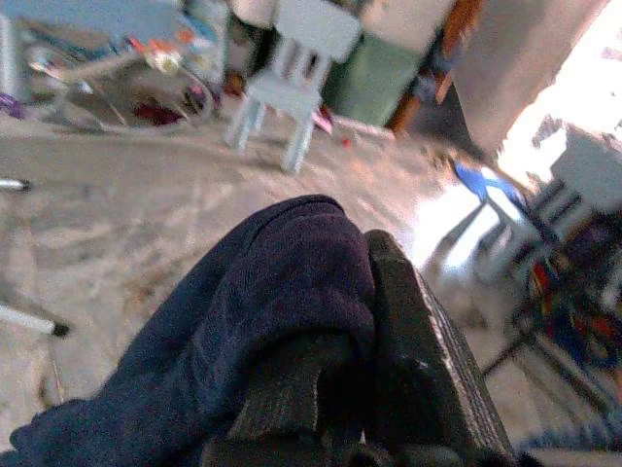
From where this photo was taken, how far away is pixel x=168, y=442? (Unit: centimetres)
~7.2 cm
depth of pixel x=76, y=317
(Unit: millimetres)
~873 mm
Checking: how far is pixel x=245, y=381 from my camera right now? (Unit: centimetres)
~6.0 cm
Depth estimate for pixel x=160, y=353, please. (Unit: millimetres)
~101 mm
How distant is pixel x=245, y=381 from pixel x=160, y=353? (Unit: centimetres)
~5.0 cm
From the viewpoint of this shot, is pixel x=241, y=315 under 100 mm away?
yes
